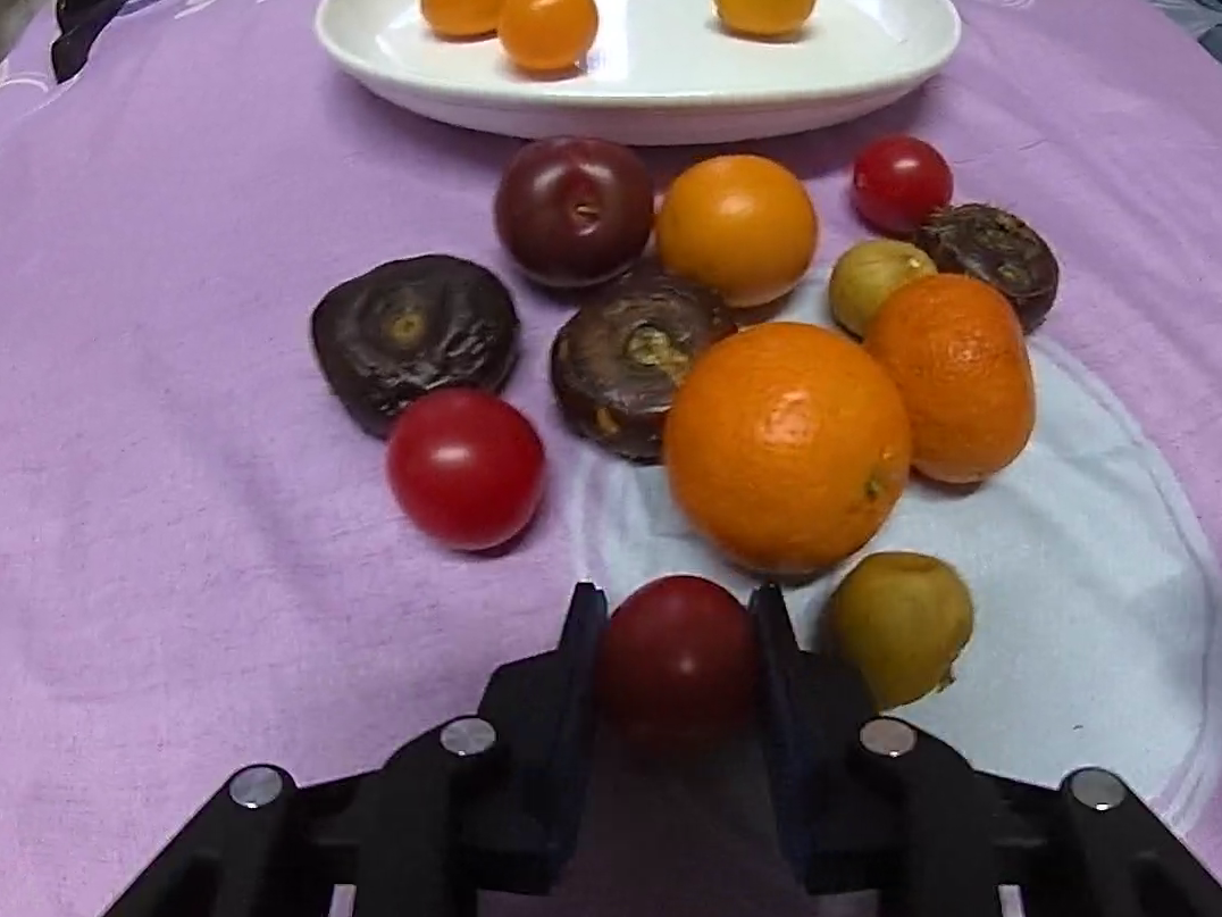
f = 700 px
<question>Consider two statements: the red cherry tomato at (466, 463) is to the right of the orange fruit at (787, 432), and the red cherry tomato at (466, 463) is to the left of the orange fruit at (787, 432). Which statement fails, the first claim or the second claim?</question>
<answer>the first claim</answer>
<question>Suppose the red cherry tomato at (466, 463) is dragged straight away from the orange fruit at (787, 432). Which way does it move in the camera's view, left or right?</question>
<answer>left</answer>
